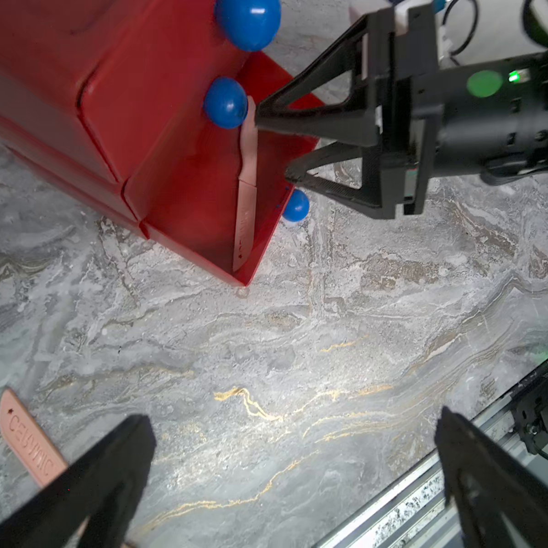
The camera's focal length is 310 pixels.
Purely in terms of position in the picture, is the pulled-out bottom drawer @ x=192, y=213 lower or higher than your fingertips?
Higher
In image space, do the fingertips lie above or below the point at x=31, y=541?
Above
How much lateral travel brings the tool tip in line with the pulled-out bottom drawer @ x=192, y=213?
Left: 10 centimetres
